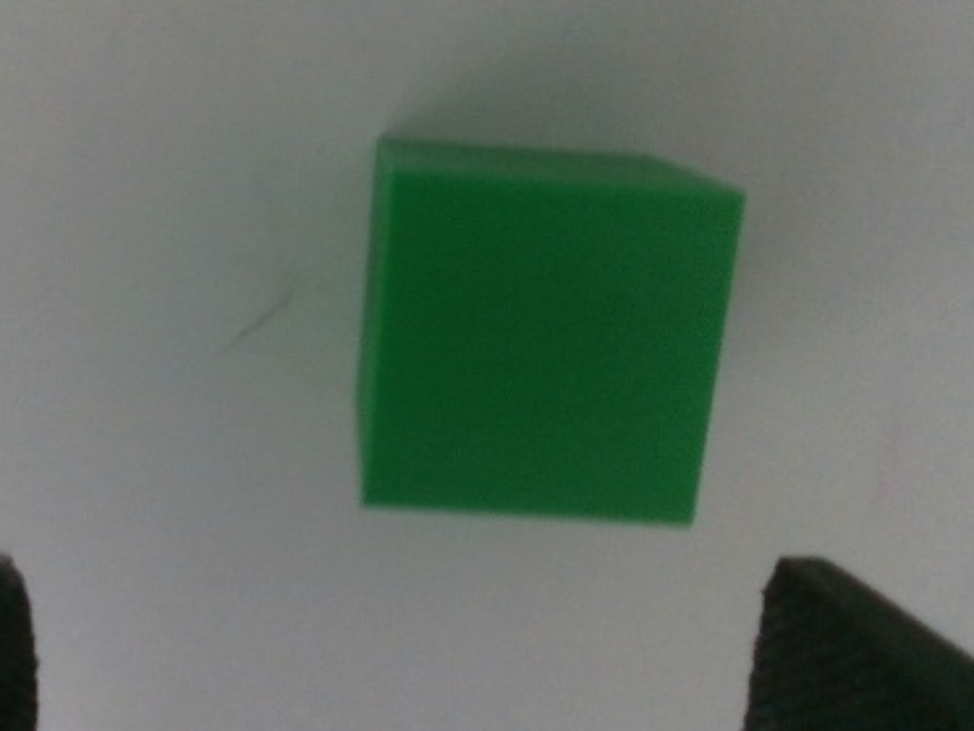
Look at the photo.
**the 3d offset from hand to the green cube in hand frame**
Right: 0.9 inches, up: 1.1 inches, forward: 1.9 inches

